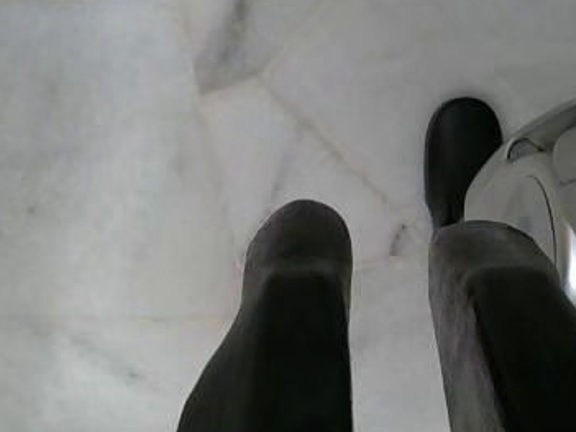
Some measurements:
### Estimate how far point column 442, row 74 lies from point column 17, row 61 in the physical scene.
15.5 in

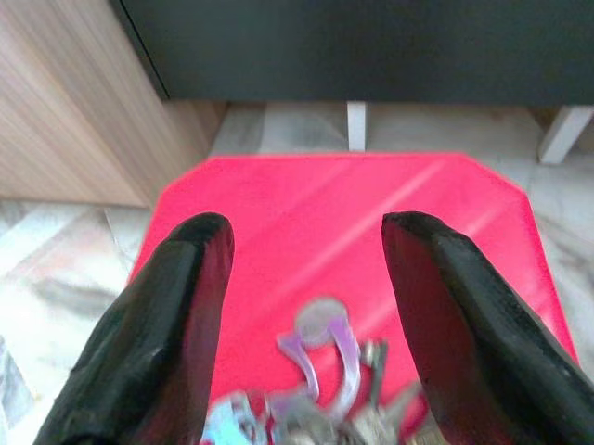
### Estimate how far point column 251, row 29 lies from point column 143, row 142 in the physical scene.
11.1 in

